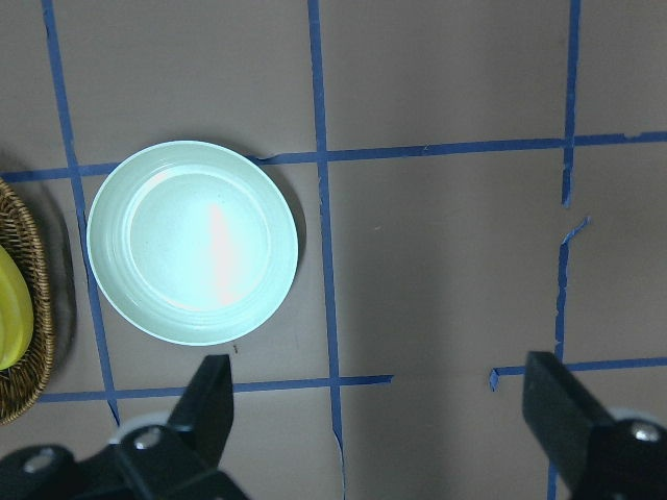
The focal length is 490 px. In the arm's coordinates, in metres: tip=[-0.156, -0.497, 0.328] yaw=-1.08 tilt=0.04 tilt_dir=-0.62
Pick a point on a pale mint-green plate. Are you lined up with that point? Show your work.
Pale mint-green plate: pixel (193, 249)
Going straight down, the gripper lands at: (349, 225)
Offset right in the picture ≈ -0.154 m
Offset up in the picture ≈ -0.020 m
Picture right, in the arm's axes = (cos(yaw), sin(yaw)) = (cos(-1.08), sin(-1.08)) = (0.471, -0.882)
Picture up, in the arm's axes = (-sin(yaw), cos(yaw)) = (0.882, 0.471)
Move = offset right · picture right + offset up · picture up = -0.154 · (0.471, -0.882) + (-0.020) · (0.882, 0.471) = (-0.090, 0.126) m
Target = tip + move = (-0.156, -0.497) + (-0.090, 0.126) = (-0.246, -0.371) m
Distance to move = √((-0.090)² + 0.126²) = 0.155 m
Lined up (within 0.02 m)? 0.155 ≥ 0.02, so no
